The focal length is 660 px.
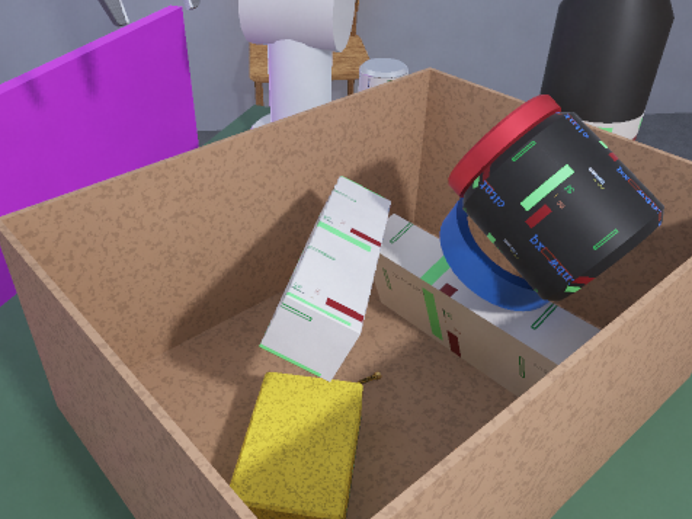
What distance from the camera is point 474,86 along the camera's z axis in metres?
0.580

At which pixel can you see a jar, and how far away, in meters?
(554, 198), 0.368 meters

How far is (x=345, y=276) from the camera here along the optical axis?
39.2 cm

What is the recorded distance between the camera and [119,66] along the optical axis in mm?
831

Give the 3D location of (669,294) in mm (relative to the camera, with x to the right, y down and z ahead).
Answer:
(176, 19, 366)

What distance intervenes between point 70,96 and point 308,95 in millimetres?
282

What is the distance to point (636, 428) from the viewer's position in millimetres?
486

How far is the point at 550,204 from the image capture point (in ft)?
1.210

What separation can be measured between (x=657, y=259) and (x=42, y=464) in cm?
47.9

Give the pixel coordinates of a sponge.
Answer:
(301, 458)

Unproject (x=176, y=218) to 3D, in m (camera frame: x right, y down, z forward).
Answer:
(-0.127, -0.030, 0.484)

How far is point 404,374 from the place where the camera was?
52.7cm

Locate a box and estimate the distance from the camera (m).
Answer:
[470,319], 0.481 m

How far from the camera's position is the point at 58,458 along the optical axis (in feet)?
1.488

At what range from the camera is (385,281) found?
555 millimetres

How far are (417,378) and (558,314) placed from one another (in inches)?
4.98

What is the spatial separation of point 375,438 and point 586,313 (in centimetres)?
23.4
